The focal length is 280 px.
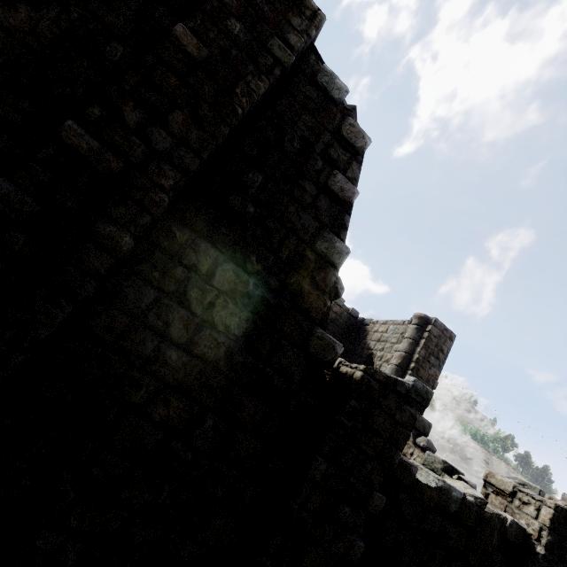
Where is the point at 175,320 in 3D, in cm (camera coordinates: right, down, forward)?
(-147, 50, 387)

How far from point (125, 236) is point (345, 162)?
371 cm

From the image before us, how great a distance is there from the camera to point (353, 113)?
5.11 meters

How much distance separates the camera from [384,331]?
1342 cm

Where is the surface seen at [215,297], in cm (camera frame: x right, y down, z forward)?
(-97, 20, 407)

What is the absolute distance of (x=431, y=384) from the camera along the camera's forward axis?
1061cm

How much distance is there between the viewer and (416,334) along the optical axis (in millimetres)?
11086

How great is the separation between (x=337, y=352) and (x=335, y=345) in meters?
0.11

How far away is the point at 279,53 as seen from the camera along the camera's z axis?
4227 millimetres

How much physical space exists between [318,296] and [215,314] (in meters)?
1.65

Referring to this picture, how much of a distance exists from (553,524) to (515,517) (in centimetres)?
60

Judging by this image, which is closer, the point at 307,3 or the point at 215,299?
the point at 215,299

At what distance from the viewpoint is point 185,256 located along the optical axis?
3973 millimetres

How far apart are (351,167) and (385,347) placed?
9694 mm

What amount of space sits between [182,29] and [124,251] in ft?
10.1

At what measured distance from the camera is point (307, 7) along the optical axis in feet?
14.7

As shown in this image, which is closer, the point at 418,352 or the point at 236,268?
the point at 236,268

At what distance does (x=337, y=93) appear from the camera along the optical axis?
498cm

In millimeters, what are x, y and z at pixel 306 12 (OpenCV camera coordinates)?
(370, -4266, 4469)

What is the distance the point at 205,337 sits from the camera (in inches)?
157

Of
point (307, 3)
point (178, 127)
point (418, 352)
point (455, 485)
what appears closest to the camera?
point (178, 127)

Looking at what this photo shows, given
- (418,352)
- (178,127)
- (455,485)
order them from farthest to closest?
(418,352) > (455,485) > (178,127)
